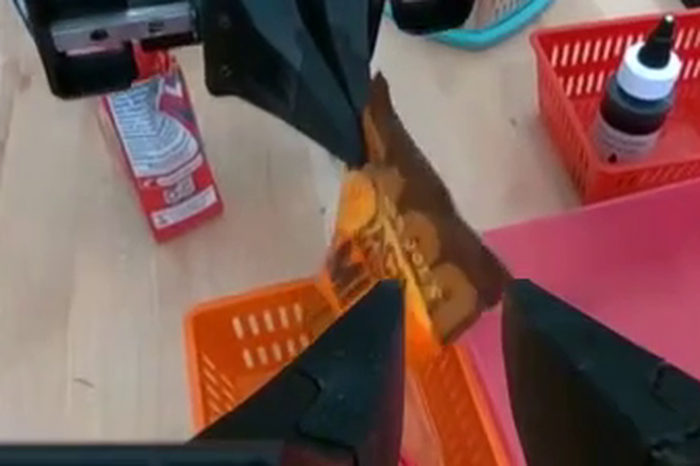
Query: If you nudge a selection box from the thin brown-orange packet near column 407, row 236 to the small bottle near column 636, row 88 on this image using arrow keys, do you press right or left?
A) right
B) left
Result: A) right
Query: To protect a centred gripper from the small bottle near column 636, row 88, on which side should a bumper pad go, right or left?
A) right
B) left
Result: A) right
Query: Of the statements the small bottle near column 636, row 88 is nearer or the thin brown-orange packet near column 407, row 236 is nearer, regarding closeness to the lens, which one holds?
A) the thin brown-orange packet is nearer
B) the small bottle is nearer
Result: A) the thin brown-orange packet is nearer
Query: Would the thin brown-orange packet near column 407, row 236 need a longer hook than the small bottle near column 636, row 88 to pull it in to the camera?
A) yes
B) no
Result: B) no
